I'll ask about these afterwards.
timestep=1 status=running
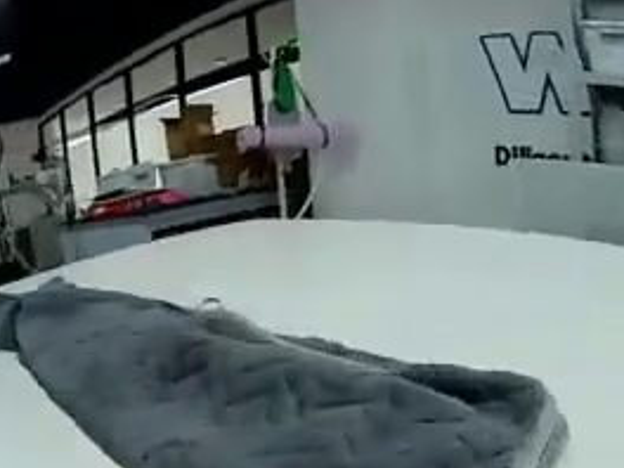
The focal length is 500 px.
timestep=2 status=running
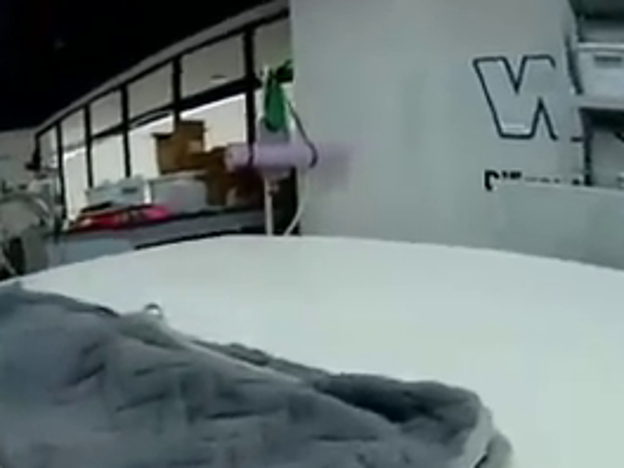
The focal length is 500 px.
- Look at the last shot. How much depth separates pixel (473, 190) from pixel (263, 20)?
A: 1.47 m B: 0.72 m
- A: 1.47 m
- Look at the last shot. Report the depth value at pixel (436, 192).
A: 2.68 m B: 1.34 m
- A: 2.68 m
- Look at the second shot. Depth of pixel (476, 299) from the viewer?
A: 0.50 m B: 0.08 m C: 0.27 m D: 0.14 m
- A: 0.50 m
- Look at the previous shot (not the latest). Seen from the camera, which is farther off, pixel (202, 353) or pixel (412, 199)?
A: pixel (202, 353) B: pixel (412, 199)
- B: pixel (412, 199)
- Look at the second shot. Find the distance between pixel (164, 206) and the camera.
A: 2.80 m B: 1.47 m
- A: 2.80 m
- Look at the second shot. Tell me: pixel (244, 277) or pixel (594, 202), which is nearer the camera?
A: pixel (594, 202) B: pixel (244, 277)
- B: pixel (244, 277)
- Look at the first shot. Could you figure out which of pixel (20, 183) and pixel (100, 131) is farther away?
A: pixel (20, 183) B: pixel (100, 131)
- B: pixel (100, 131)
